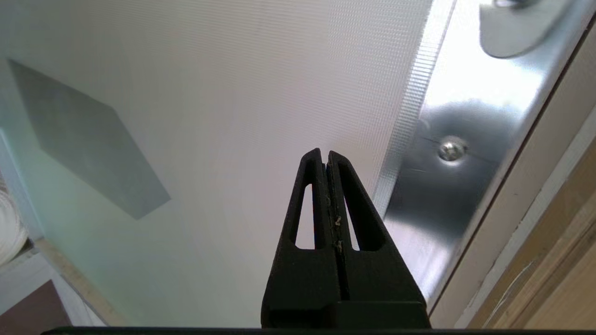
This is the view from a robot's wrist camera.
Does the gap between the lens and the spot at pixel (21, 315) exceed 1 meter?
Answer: no
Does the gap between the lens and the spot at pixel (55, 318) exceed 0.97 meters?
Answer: no
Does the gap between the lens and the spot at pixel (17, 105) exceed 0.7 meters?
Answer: no
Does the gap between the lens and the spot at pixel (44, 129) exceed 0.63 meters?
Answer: no
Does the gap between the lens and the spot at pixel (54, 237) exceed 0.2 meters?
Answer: yes
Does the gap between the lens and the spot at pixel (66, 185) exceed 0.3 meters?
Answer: yes
